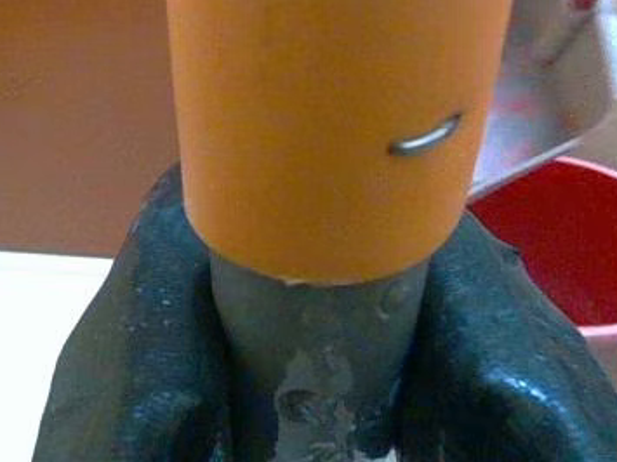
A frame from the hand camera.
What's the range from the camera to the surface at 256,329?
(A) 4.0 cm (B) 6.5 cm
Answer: (B)
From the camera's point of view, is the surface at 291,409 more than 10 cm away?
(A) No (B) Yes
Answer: (A)
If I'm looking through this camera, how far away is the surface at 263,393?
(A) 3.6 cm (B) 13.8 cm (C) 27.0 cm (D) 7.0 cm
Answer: (D)
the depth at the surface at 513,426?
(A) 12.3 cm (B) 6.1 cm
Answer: (B)
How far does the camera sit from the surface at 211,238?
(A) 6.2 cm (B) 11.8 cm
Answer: (A)
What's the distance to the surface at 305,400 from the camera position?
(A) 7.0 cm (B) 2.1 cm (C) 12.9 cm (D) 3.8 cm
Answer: (A)
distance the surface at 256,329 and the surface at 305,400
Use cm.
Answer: 1.0 cm.
